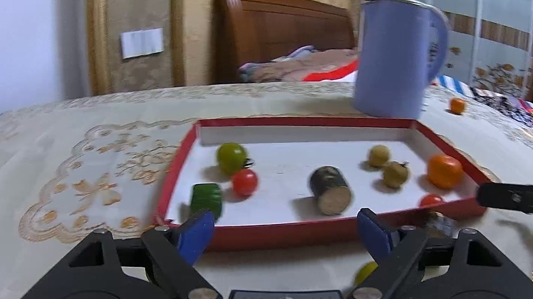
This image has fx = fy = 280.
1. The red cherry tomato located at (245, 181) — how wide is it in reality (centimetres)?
2.4
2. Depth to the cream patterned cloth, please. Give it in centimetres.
28.3
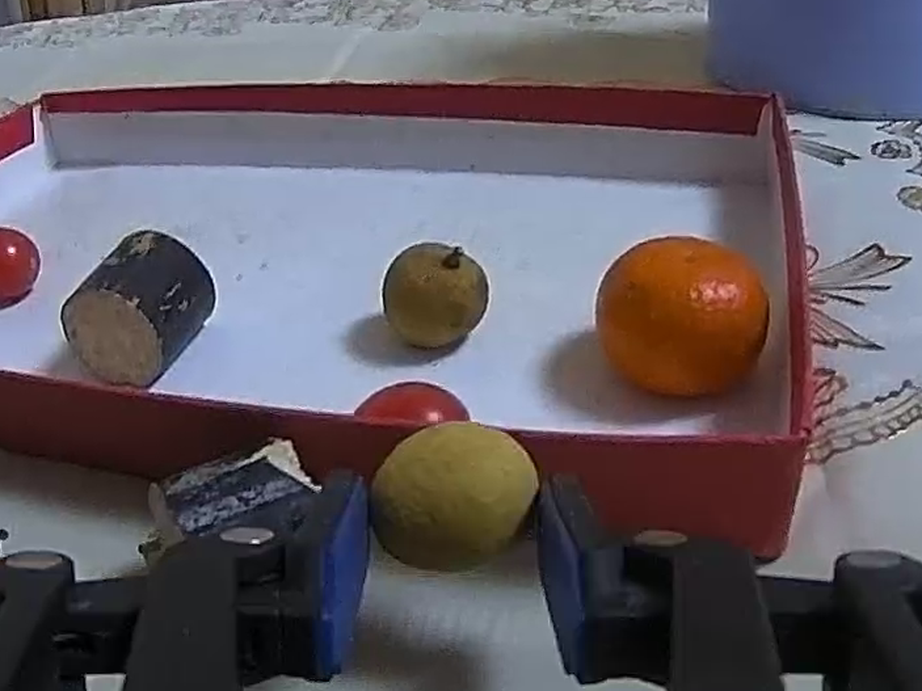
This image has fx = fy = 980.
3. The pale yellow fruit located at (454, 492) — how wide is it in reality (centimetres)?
2.2
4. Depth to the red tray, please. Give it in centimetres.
37.4
